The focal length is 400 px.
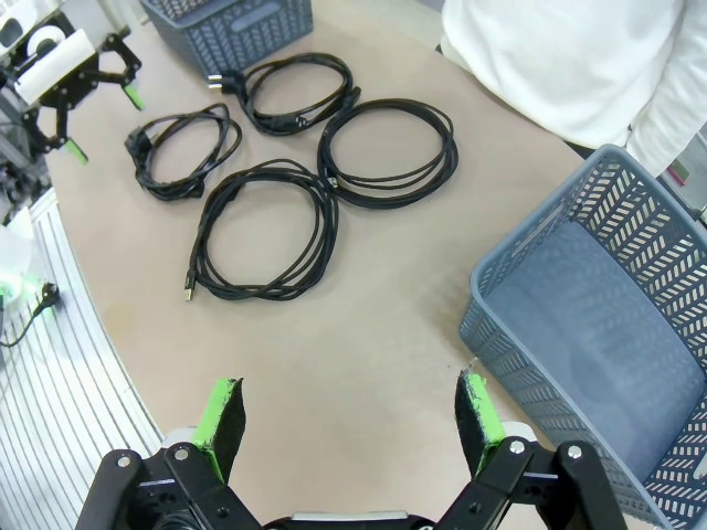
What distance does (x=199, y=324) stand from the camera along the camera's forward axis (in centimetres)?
41.1

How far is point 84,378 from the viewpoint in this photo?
21.46 inches

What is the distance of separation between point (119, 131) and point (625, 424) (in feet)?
2.595

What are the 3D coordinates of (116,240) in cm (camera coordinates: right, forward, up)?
(-31.2, 46.1, 4.5)

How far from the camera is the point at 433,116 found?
0.472m

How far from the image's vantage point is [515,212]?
16.86 inches

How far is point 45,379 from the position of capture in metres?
0.546

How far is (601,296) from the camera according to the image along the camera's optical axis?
37.9 centimetres

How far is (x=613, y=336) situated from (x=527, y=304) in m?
0.108

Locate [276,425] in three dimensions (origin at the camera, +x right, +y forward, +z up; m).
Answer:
(-0.075, 0.367, -0.148)

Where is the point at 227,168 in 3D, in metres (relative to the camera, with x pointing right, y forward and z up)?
(-0.163, 0.484, 0.136)

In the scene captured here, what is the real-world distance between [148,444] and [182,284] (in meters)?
0.271

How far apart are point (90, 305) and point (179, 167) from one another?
12.26 inches

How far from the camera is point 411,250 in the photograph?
42.2 cm

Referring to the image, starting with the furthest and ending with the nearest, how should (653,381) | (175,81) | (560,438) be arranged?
(175,81), (653,381), (560,438)

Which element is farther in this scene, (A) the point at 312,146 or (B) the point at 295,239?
(A) the point at 312,146

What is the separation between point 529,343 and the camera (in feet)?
1.215

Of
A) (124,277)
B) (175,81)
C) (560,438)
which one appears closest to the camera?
(560,438)

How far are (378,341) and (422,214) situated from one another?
0.491 ft

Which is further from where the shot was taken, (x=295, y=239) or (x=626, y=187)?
(x=295, y=239)

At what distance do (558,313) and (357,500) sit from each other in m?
0.275

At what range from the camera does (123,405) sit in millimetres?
527
